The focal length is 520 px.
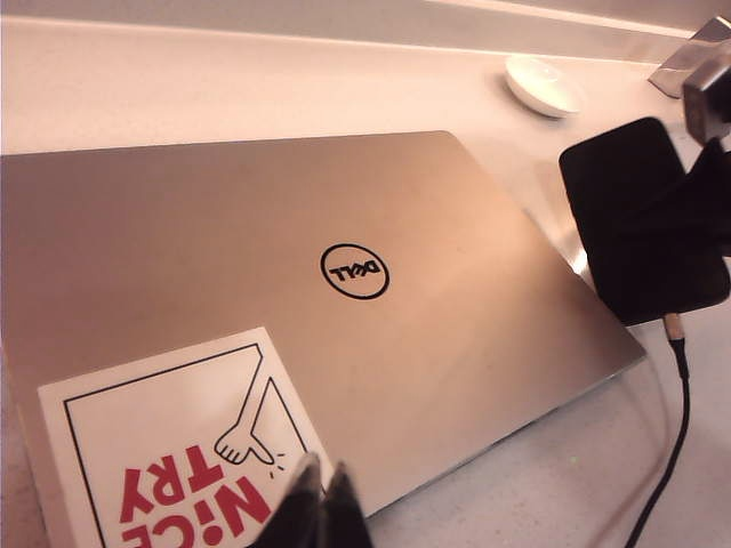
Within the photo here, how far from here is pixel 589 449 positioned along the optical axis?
29.2 centimetres

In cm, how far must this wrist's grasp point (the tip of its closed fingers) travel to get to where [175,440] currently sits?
12.5

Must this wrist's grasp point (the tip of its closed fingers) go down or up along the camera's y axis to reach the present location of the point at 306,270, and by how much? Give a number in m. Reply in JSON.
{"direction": "up", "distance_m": 0.041}

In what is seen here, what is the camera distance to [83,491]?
17.6cm

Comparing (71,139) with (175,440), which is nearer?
(175,440)

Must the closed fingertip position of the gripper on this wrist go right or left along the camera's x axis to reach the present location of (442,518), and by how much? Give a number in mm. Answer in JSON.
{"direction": "right", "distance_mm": 40}

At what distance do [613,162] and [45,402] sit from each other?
38.1cm

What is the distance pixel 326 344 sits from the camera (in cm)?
24.9

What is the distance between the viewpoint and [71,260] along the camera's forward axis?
0.753ft

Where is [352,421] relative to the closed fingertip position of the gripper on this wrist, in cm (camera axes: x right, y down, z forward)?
(-0.1, 2.6, 13.3)

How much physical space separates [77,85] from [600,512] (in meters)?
0.40

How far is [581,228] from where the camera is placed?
15.41 inches

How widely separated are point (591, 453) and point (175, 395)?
0.22m

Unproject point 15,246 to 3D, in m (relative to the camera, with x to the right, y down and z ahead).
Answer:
(-0.155, -0.013, 0.225)

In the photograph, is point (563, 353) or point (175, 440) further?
point (563, 353)

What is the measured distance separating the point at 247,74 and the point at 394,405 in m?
0.30

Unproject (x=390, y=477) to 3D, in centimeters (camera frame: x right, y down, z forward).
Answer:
(0.6, 8.5, 21.8)

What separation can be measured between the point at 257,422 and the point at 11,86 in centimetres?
26.6

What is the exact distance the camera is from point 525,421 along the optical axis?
0.857 feet

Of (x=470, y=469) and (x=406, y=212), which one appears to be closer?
(x=470, y=469)

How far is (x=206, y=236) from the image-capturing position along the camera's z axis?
0.27 metres

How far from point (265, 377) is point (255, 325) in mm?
27

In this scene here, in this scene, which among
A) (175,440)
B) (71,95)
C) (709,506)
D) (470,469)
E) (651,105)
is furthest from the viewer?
(651,105)

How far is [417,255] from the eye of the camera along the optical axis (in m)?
0.31

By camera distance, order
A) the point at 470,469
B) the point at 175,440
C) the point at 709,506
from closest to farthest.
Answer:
the point at 175,440
the point at 470,469
the point at 709,506

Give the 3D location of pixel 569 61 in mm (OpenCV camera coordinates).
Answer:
(262, -289, 703)

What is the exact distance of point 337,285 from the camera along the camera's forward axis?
275 mm
